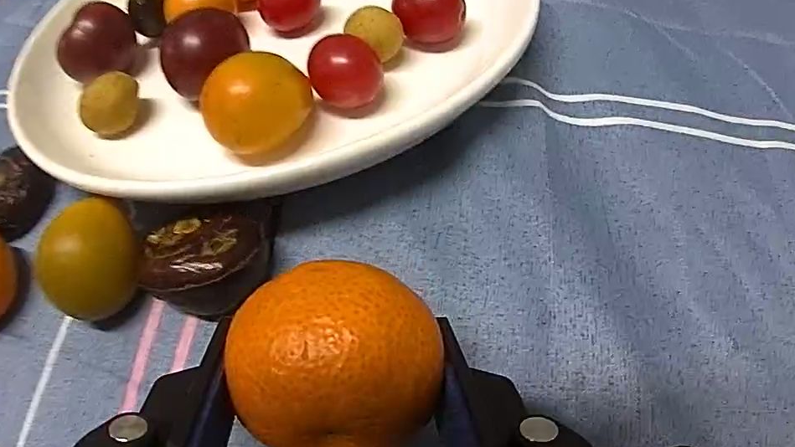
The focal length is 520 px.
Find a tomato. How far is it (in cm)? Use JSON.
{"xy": [343, 63], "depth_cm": 18.0}
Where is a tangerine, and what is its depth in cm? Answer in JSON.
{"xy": [334, 354], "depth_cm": 9.1}
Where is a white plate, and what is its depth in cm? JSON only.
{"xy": [167, 157], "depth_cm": 19.9}
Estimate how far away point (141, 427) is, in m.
0.076
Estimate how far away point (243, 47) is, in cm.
20.0
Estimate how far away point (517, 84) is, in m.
0.198
